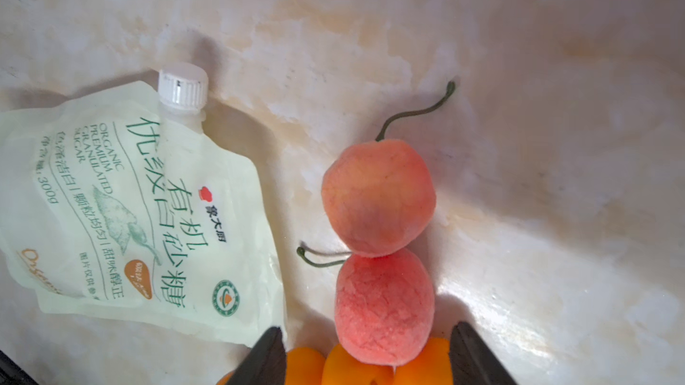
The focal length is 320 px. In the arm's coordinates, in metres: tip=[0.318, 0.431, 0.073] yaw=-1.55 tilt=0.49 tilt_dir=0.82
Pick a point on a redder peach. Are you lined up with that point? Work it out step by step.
Redder peach: at (384, 307)
Spot straight below the gripper: (383, 305)
Error right in the image ~ 0.000 m
Error up in the image ~ -0.001 m
Image right, in the arm's axes = (cos(yaw), sin(yaw)) = (cos(-1.55), sin(-1.55)) = (0.021, -1.000)
Image up, in the arm's axes = (-sin(yaw), cos(yaw)) = (1.000, 0.021)
Move = error right * image right + error up * image up = 0.000 * (0.021, -1.000) + (-0.001) * (1.000, 0.021) = (-0.001, 0.000) m
Goal = tip + move = (0.318, 0.431) + (-0.001, 0.000) = (0.317, 0.431) m
Distance to move = sqrt((-0.001)**2 + 0.000**2) = 0.001 m
Lined up (within 0.02 m)? 0.001 < 0.02, so yes
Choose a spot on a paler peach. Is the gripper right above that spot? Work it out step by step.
Paler peach: at (378, 195)
Spot straight below the gripper: (383, 305)
Error right in the image ~ -0.001 m
Error up in the image ~ 0.037 m
Image right, in the arm's axes = (cos(yaw), sin(yaw)) = (cos(-1.55), sin(-1.55)) = (0.021, -1.000)
Image up, in the arm's axes = (-sin(yaw), cos(yaw)) = (1.000, 0.021)
Move = error right * image right + error up * image up = -0.001 * (0.021, -1.000) + 0.037 * (1.000, 0.021) = (0.037, 0.002) m
Goal = tip + move = (0.318, 0.431) + (0.037, 0.002) = (0.355, 0.433) m
Distance to move = sqrt(0.037**2 + 0.002**2) = 0.037 m
Lined up (within 0.02 m)? 0.037 >= 0.02, so no
